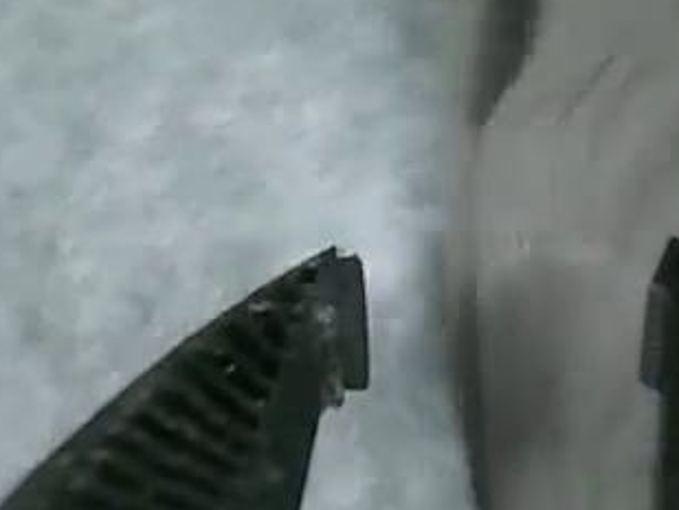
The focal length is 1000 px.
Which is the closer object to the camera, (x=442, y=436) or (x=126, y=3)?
(x=126, y=3)

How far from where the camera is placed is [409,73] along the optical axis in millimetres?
145

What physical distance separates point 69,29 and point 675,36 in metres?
0.09

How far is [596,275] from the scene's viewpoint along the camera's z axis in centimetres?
16.2

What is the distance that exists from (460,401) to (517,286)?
0.03 m

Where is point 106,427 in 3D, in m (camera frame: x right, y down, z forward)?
(-0.022, 0.016, 0.101)

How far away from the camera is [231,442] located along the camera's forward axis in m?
0.10

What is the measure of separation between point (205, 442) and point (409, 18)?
70 millimetres

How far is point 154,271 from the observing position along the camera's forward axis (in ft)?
0.54

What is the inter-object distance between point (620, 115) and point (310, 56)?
0.05 m

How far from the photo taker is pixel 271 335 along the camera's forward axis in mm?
116

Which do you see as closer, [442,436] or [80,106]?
[80,106]

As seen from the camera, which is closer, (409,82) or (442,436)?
(409,82)

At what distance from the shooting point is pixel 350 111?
0.487 ft

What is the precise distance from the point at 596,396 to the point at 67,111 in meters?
0.10

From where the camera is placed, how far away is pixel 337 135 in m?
0.15

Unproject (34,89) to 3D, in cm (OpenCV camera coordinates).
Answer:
(-4.5, -2.4, 14.8)

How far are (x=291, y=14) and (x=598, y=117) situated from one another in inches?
1.93

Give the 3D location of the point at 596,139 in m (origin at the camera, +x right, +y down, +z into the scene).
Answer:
(0.039, -0.018, 0.150)

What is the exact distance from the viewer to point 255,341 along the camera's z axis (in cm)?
11.4

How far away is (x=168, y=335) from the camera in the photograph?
0.559 feet
